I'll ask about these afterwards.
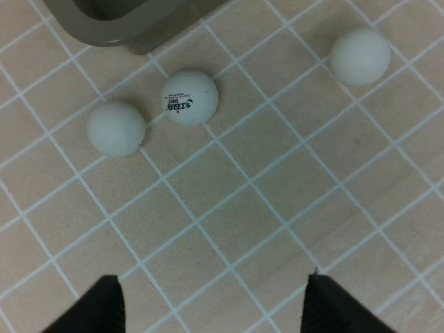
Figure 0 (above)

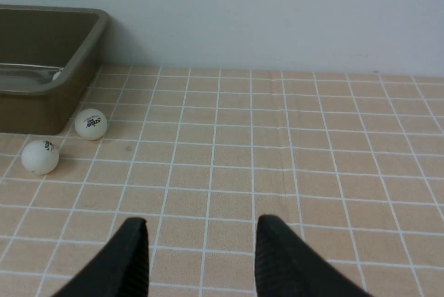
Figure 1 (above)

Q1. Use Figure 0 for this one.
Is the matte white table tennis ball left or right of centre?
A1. left

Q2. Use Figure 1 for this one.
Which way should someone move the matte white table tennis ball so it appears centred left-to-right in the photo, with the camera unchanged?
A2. right

